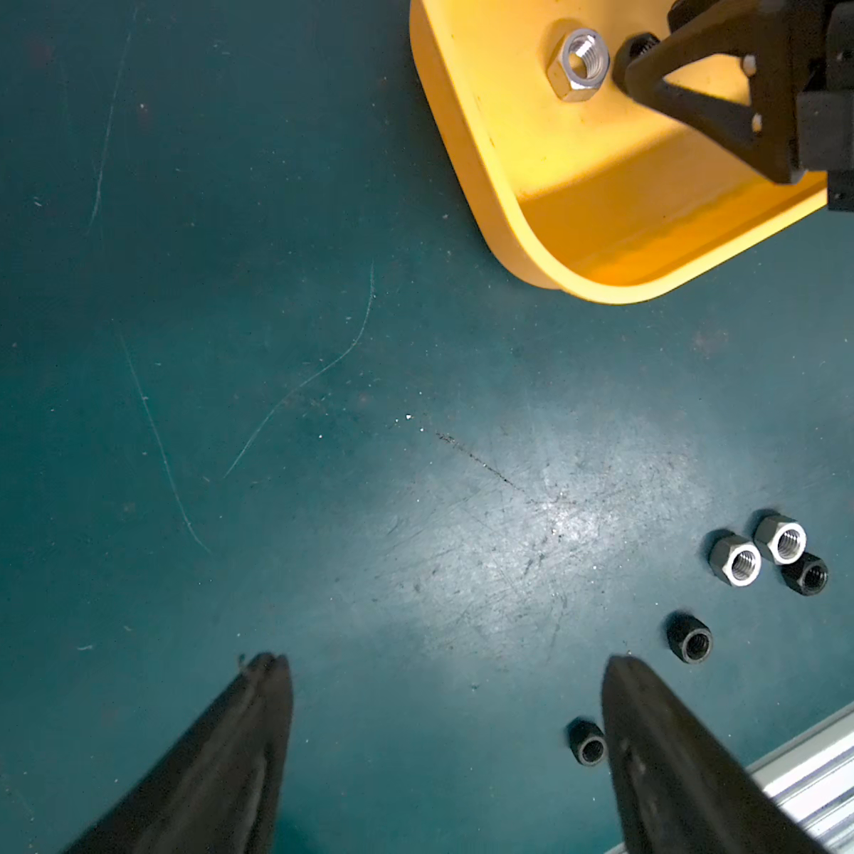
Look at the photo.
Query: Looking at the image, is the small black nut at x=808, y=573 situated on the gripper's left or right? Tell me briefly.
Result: Right, no doubt.
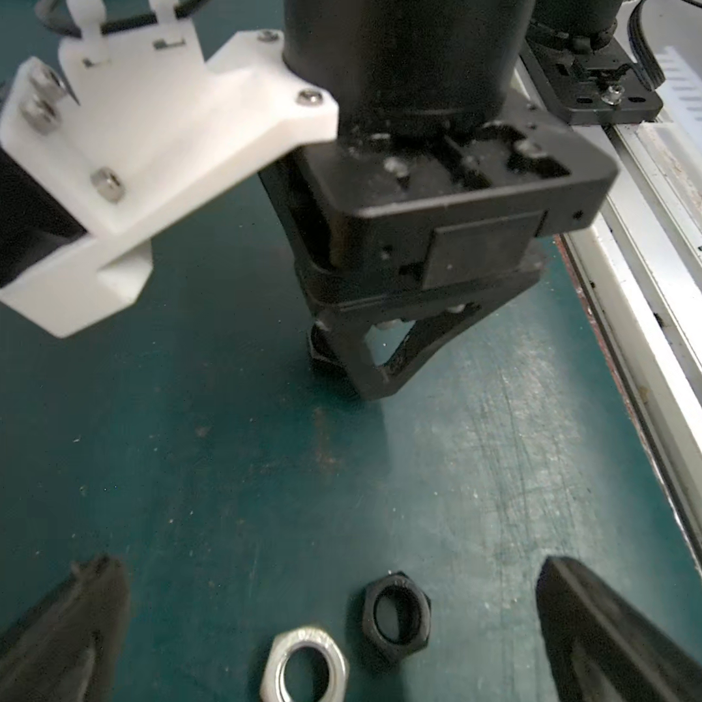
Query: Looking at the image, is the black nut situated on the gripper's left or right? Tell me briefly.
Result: Right, no doubt.
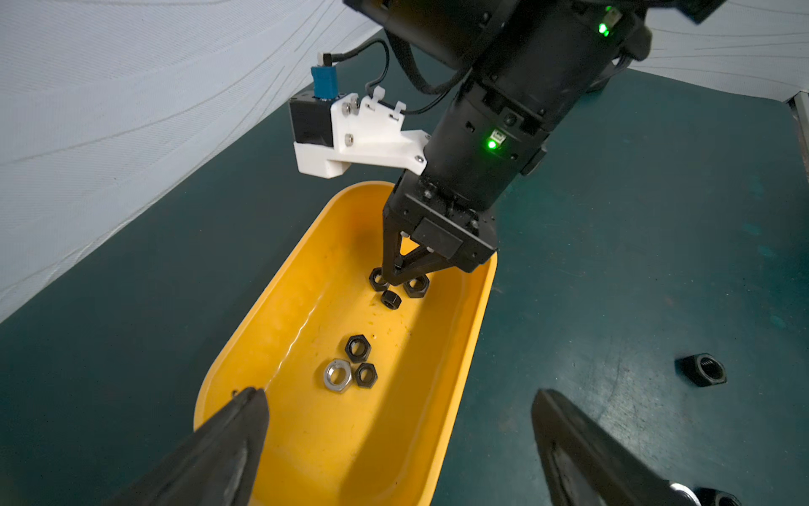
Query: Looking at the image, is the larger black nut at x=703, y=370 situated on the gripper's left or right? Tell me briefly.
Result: Right, no doubt.
